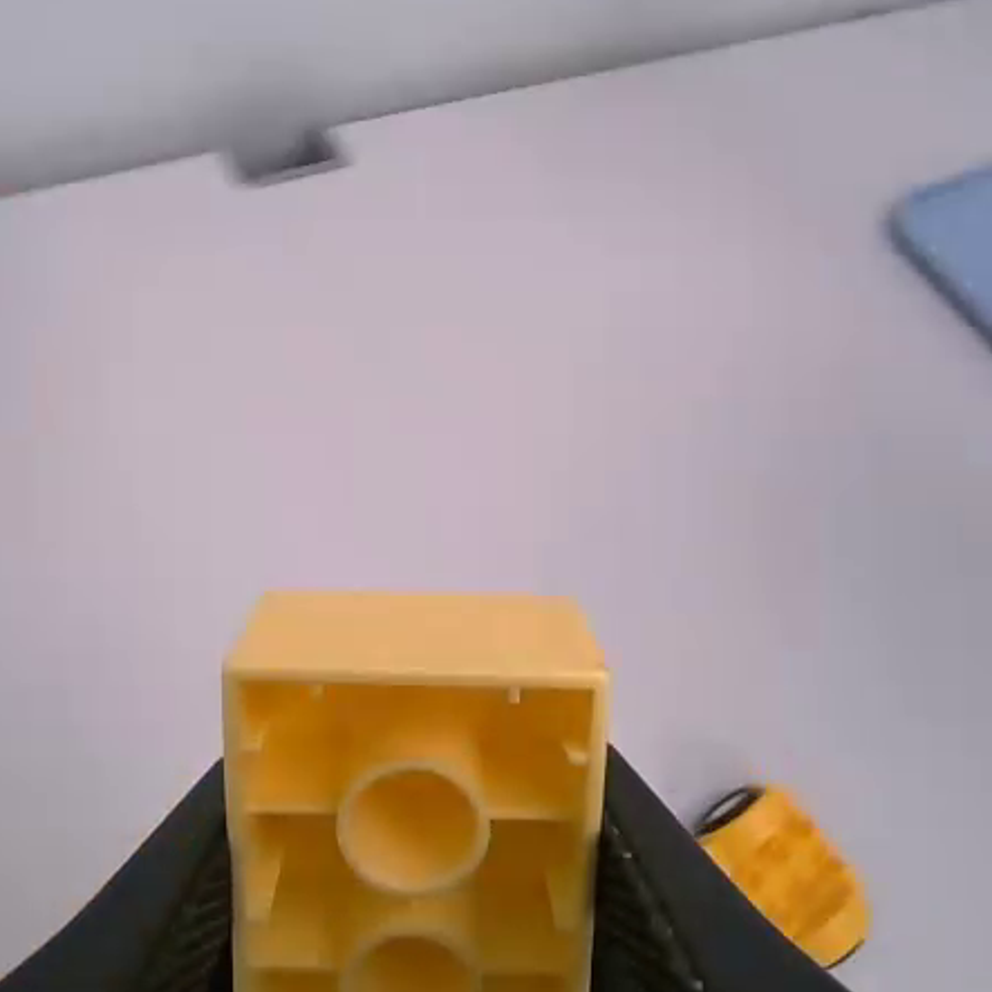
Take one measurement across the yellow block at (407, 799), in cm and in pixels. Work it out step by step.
Actual size ≈ 3.3 cm
Edges: (227, 799), (601, 799)
Size in the image = 601 - 227 = 374 px
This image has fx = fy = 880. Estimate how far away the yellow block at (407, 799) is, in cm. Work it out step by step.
Depth = focal length · actual size / size in the image = 880 · 3.3 / 374 = 7.8 cm
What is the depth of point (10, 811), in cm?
29.2
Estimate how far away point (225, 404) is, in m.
0.390
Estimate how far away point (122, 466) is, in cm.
36.4
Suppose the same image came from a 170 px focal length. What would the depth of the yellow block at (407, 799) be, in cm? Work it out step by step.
Depth = focal length · actual size / size in the image = 170 · 3.3 / 374 = 1.5 cm
